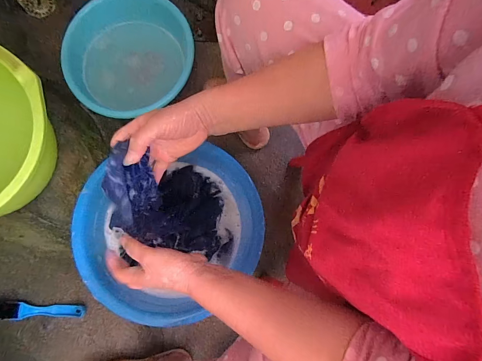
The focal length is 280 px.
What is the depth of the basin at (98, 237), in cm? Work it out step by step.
Edges: (70, 234), (264, 234)
Actual size ≈ 43.9 cm
Size in the image = 264 − 70 = 194 px
Distance from the camera = focal length × actual size / size in the image = 280 × 43.9 / 194 = 63.4 cm
